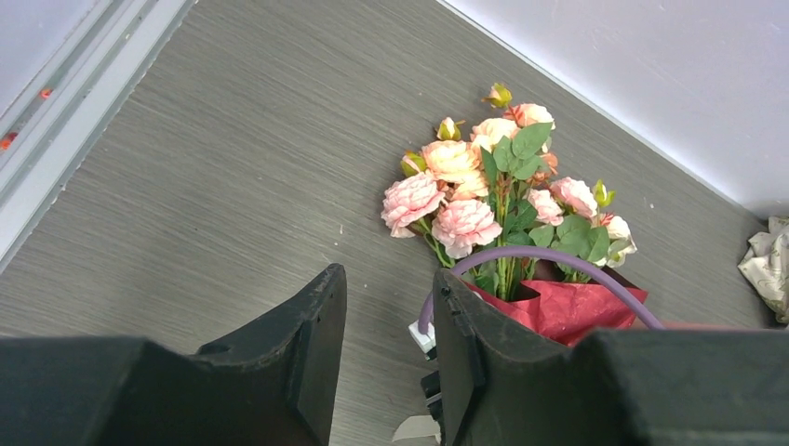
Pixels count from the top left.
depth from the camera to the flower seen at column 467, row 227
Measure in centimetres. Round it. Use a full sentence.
The camera sees the flower seen at column 467, row 227 at a depth of 42 cm.
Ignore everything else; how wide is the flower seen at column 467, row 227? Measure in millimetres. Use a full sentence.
The real width of the flower seen at column 467, row 227 is roughly 64 mm.
